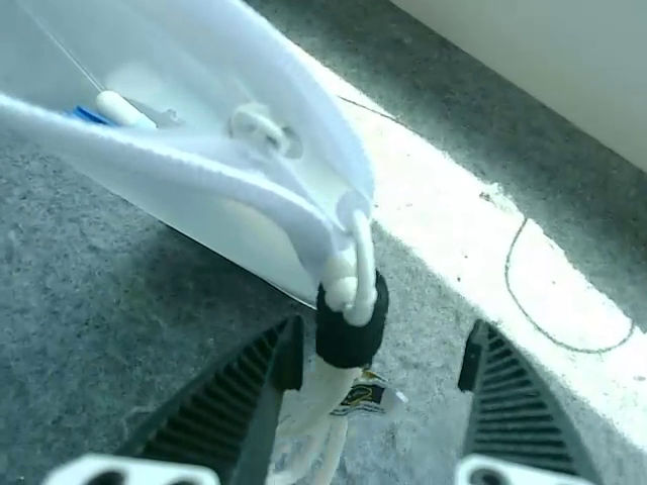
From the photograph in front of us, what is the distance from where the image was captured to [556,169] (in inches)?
14.51

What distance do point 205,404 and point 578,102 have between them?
1.331 ft

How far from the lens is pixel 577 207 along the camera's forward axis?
35.1 cm

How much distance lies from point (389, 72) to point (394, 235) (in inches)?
6.57

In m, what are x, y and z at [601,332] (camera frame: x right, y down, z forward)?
(0.173, 0.059, 0.298)

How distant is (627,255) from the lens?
0.34 metres

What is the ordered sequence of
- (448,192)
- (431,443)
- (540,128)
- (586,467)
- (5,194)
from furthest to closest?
(540,128) → (448,192) → (5,194) → (431,443) → (586,467)

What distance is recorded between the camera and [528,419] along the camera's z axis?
8.8 cm

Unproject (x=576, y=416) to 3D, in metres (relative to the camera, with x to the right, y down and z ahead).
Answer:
(0.141, 0.101, 0.267)

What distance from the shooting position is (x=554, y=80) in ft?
1.28

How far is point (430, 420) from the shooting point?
0.25 metres

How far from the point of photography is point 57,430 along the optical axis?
0.22 m

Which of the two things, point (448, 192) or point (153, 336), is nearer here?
point (153, 336)

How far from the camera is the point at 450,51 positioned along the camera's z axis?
425 millimetres

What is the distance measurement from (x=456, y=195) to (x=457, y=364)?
0.418 feet

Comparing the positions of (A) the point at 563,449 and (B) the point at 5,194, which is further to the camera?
(B) the point at 5,194

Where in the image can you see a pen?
(121, 109)

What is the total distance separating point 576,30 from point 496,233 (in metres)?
0.18
